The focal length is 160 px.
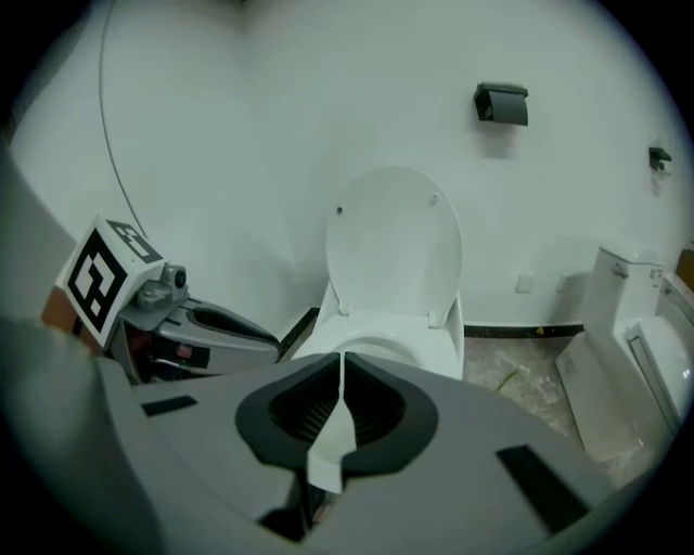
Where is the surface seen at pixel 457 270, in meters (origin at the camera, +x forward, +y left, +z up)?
(0.340, -0.260, 0.010)

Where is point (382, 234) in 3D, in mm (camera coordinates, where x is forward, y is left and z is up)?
(418, -96, 105)

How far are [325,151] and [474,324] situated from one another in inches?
44.09

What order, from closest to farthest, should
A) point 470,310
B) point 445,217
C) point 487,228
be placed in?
point 445,217 < point 487,228 < point 470,310

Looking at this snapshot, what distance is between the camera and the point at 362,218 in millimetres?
426

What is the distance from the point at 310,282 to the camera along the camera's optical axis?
1.04 metres

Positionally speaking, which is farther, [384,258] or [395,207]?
[384,258]

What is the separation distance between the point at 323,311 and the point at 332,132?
2.419 feet

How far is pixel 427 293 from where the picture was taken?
39.8cm

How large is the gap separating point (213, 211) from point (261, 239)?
28.6cm

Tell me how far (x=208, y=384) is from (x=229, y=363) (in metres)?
0.06

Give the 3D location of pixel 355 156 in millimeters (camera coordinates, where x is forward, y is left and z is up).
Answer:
(598, -39, 495)

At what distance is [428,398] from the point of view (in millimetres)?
49

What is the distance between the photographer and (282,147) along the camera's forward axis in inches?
27.45

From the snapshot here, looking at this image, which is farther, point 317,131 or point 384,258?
point 317,131

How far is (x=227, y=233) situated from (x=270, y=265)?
0.958ft

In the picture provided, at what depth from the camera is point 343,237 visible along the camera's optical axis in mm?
464

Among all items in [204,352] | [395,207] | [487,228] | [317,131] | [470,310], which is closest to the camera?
[204,352]

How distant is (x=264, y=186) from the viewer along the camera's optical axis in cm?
79.8

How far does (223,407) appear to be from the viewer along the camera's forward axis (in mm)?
41

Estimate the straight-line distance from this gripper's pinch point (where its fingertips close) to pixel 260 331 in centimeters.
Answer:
10.5

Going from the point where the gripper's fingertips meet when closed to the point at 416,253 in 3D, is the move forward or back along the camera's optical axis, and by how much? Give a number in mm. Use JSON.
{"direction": "forward", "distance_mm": 283}

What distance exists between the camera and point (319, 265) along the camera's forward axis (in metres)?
0.95

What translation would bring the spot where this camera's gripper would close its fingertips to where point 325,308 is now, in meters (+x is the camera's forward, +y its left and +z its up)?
(0.407, 0.057, -0.055)

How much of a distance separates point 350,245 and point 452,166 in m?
0.49

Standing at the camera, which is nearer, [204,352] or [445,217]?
[204,352]

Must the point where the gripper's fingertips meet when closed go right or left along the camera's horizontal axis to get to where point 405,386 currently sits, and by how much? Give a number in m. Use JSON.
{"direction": "right", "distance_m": 0.033}
